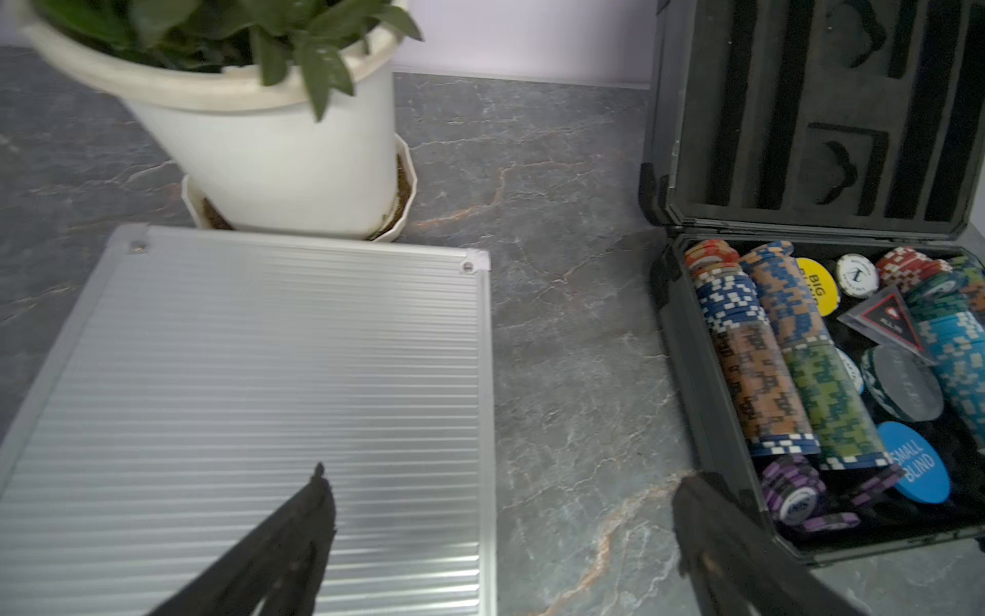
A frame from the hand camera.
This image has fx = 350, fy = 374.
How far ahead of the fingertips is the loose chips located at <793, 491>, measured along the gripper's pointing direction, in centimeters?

7.6 centimeters

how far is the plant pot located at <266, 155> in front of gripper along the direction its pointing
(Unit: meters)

0.125 meters

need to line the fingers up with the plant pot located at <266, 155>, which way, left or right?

left

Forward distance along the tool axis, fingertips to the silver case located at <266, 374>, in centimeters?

7.4 centimeters

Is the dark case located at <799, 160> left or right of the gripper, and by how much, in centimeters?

right by 25.8 centimeters

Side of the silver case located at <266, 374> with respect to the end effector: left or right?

left

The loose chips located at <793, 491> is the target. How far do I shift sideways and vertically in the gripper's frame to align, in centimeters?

right by 18.1 centimeters; down by 10.1 centimeters

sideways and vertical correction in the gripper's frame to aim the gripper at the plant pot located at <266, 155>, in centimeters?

left by 11.6 centimeters; up by 7.2 centimeters

